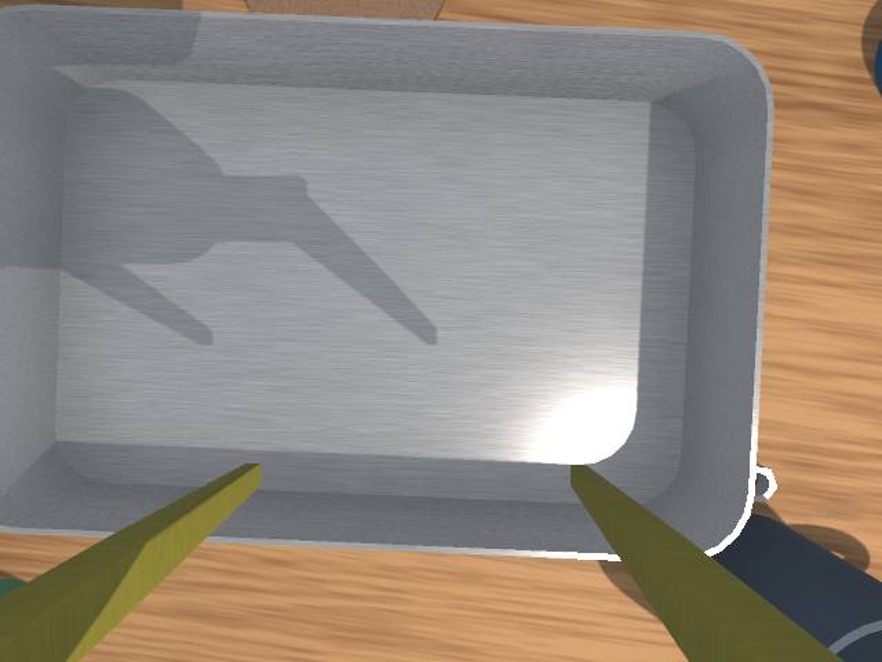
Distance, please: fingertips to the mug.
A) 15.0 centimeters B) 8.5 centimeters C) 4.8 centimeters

A

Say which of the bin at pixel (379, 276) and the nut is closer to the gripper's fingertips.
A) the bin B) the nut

A

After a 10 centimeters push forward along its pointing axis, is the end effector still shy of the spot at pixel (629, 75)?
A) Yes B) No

B

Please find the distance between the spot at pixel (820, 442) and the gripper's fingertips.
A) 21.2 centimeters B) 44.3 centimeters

A

